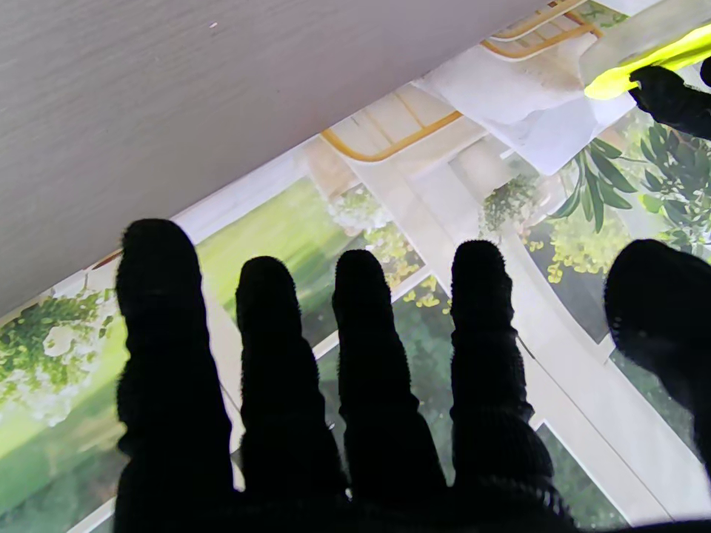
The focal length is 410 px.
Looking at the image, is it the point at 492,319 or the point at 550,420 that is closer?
the point at 492,319

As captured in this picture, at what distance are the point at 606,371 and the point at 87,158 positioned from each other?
0.60 meters

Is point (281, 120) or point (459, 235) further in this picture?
point (459, 235)

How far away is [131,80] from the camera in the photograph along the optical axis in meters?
0.24

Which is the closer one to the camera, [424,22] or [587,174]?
[424,22]

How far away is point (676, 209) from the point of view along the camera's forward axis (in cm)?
65.9

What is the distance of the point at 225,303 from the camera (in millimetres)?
448

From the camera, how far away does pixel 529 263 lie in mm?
527

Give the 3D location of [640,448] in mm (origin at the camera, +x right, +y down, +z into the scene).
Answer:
(352, 225, 488)

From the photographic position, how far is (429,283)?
18.93 inches

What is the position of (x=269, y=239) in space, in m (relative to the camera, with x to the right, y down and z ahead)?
(-0.097, -0.031, 0.467)

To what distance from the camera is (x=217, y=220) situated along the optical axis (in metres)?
0.47

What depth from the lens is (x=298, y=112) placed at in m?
0.42

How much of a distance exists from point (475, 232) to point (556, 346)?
177 millimetres

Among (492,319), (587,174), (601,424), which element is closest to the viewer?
(492,319)

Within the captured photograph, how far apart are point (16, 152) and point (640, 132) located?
831 millimetres

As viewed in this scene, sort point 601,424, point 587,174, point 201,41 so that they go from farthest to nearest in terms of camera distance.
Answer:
point 587,174, point 601,424, point 201,41

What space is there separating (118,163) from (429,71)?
428 millimetres

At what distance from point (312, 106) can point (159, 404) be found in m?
0.39

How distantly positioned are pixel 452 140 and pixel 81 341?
1.630 feet

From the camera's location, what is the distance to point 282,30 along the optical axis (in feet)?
0.94

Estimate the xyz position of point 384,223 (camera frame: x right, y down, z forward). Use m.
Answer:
(0.035, -0.053, 0.489)

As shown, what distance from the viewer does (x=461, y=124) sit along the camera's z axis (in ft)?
1.80
